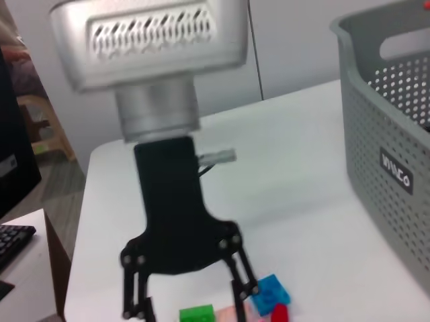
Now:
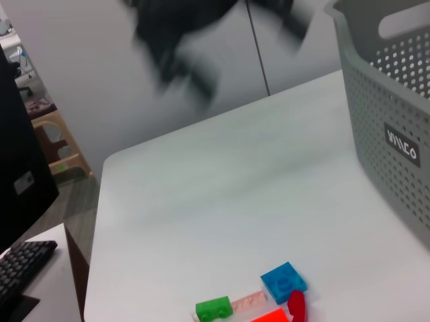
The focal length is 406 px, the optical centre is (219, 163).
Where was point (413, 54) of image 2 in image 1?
[410, 77]
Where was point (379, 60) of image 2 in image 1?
[377, 80]
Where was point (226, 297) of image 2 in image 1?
[211, 305]
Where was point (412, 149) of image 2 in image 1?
[406, 176]
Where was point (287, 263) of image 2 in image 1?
[273, 275]
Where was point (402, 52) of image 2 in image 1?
[400, 74]
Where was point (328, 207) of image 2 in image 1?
[315, 221]
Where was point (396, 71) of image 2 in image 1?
[392, 92]
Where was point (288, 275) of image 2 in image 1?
[273, 287]
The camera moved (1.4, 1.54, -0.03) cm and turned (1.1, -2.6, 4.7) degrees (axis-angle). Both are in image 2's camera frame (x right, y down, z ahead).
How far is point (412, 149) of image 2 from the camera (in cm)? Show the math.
In image 1: (406, 176)
Lens distortion: small
With the camera's turn undone = (406, 176) rotated by (-1.1, 2.6, -4.7) degrees = (430, 168)
Parallax in y = 168 - 149 = 19 px
Pixels from centre = 168 - 163 = 5 px
Depth = (focal length × move down - pixels from centre × move ahead) / parallax = (406 × 1.54 - 5 × (-0.03)) / 19 = (625.24 - (-0.15)) / 19 = 625.39 / 19 = 32.9 cm
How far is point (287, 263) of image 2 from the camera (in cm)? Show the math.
In image 1: (273, 275)
Lens distortion: small
With the camera's turn undone = (273, 275) rotated by (-1.1, 2.6, -4.7) degrees = (302, 279)
Parallax in y = 279 - 263 = 16 px
Pixels from centre = 279 - 163 = 116 px
Depth = (focal length × move down - pixels from centre × move ahead) / parallax = (406 × 1.54 - 116 × (-0.03)) / 16 = (625.24 - (-3.48)) / 16 = 628.72 / 16 = 39.3 cm
